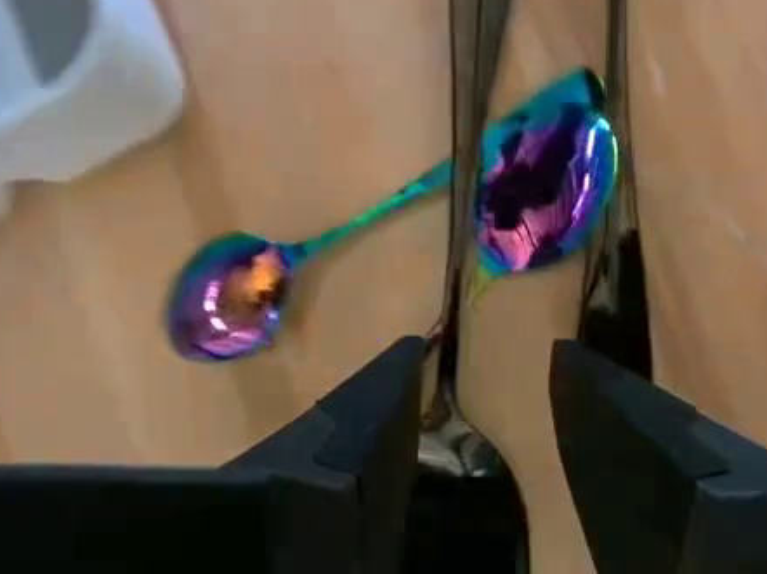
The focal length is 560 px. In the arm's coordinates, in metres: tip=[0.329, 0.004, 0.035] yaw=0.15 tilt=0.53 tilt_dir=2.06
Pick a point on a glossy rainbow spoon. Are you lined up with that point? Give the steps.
Glossy rainbow spoon: at (549, 146)
Spot straight below the gripper: (505, 362)
Gap right in the image ≈ 0.012 m
Gap up in the image ≈ 0.053 m
Image right, in the arm's axes = (cos(yaw), sin(yaw)) = (cos(0.15), sin(0.15)) = (0.989, 0.149)
Image up, in the arm's axes = (-sin(yaw), cos(yaw)) = (-0.149, 0.989)
Move = gap right * image right + gap up * image up = 0.012 * (0.989, 0.149) + 0.053 * (-0.149, 0.989) = (0.004, 0.054) m
Goal = tip + move = (0.329, 0.004) + (0.004, 0.054) = (0.333, 0.058) m
Length of the move = sqrt(0.004^2 + 0.054^2) = 0.054 m
Lined up (within 0.02 m)? 0.054 >= 0.02, so no
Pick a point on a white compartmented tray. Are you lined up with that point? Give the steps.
White compartmented tray: at (28, 71)
Spot straight below the gripper: (505, 362)
Gap right in the image ≈ -0.142 m
Gap up in the image ≈ 0.086 m
Image right, in the arm's axes = (cos(yaw), sin(yaw)) = (cos(0.15), sin(0.15)) = (0.989, 0.149)
Image up, in the arm's axes = (-sin(yaw), cos(yaw)) = (-0.149, 0.989)
Move = gap right * image right + gap up * image up = -0.142 * (0.989, 0.149) + 0.086 * (-0.149, 0.989) = (-0.153, 0.064) m
Goal = tip + move = (0.329, 0.004) + (-0.153, 0.064) = (0.176, 0.068) m
Length of the move = sqrt((-0.153)^2 + 0.064^2) = 0.166 m
Lined up (within 0.02 m)? 0.166 >= 0.02, so no
